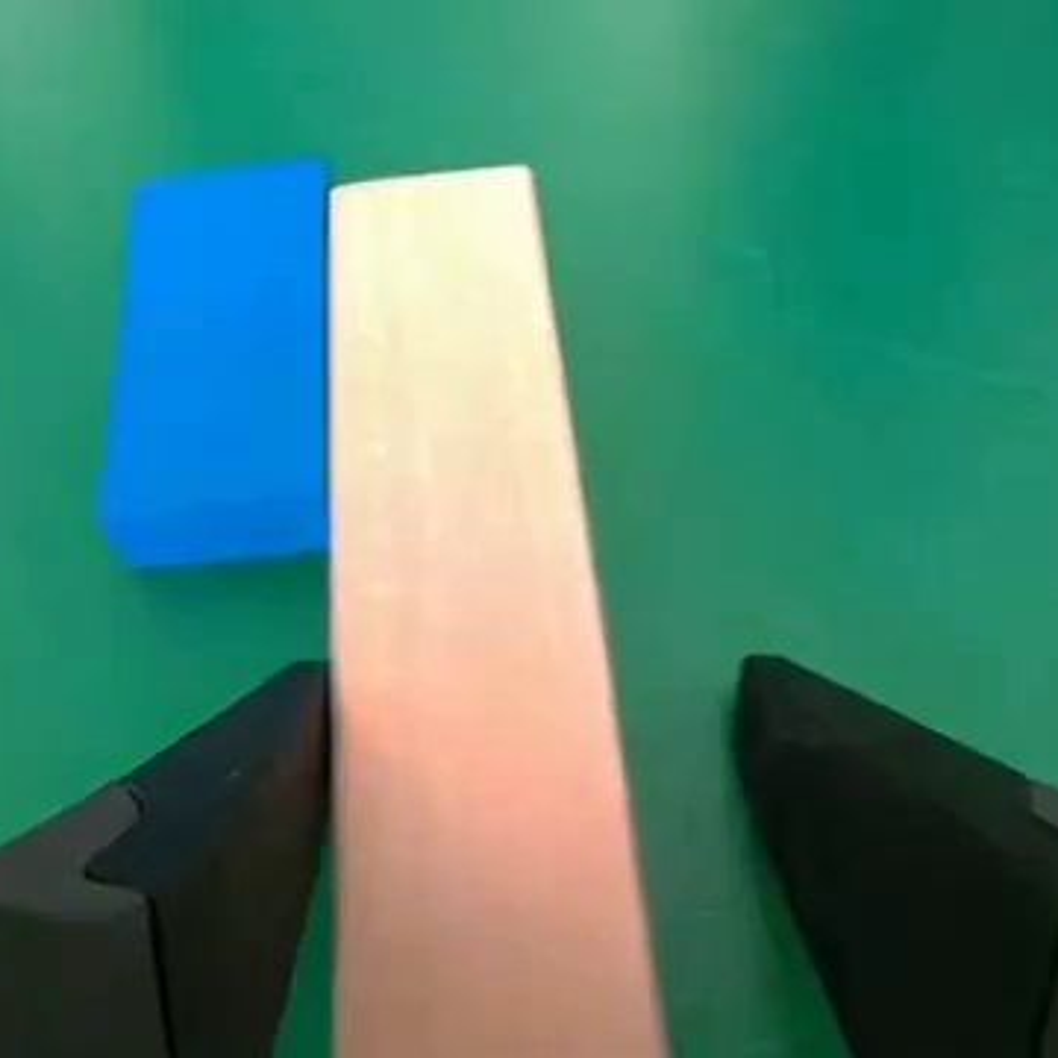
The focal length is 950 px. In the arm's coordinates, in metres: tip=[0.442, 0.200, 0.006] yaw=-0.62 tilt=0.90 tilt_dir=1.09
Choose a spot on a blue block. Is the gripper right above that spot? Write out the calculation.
Blue block: at (213, 360)
Where the gripper would land: (533, 696)
Offset right in the picture ≈ -0.039 m
Offset up in the picture ≈ 0.042 m
Picture right, in the arm's axes = (cos(yaw), sin(yaw)) = (cos(-0.62), sin(-0.62)) = (0.814, -0.581)
Picture up, in the arm's axes = (-sin(yaw), cos(yaw)) = (0.581, 0.814)
Move = offset right * picture right + offset up * picture up = -0.039 * (0.814, -0.581) + 0.042 * (0.581, 0.814) = (-0.007, 0.057) m
Goal = tip + move = (0.442, 0.200) + (-0.007, 0.057) = (0.435, 0.257) m
Length of the move = sqrt((-0.007)^2 + 0.057^2) = 0.057 m
Lined up (within 0.02 m)? 0.057 >= 0.02, so no
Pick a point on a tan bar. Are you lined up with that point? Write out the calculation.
Tan bar: at (454, 559)
Where the gripper would land: (533, 696)
Offset right in the picture ≈ -0.007 m
Offset up in the picture ≈ 0.010 m
Picture right, in the arm's axes = (cos(yaw), sin(yaw)) = (cos(-0.62), sin(-0.62)) = (0.814, -0.581)
Picture up, in the arm's axes = (-sin(yaw), cos(yaw)) = (0.581, 0.814)
Move = offset right * picture right + offset up * picture up = -0.007 * (0.814, -0.581) + 0.010 * (0.581, 0.814) = (0.000, 0.012) m
Goal = tip + move = (0.442, 0.200) + (0.000, 0.012) = (0.442, 0.212) m
Length of the move = sqrt(0.000^2 + 0.012^2) = 0.012 m
Lined up (within 0.02 m)? 0.012 < 0.02, so yes
